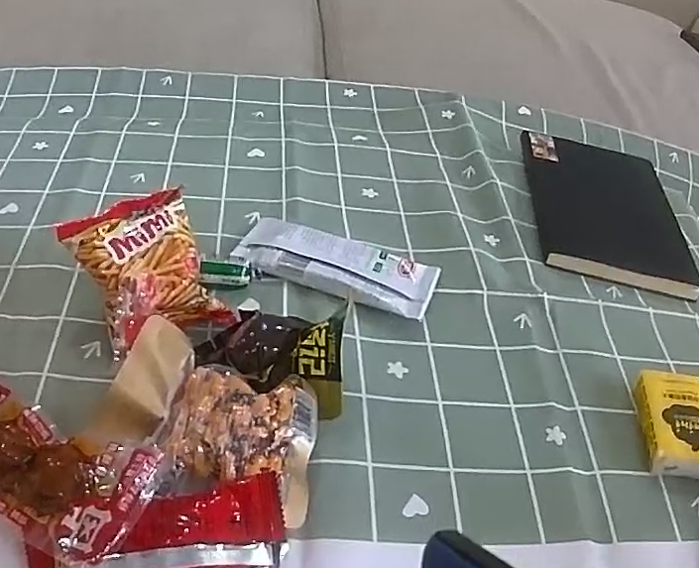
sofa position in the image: [97, 18]
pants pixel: can't see any pants
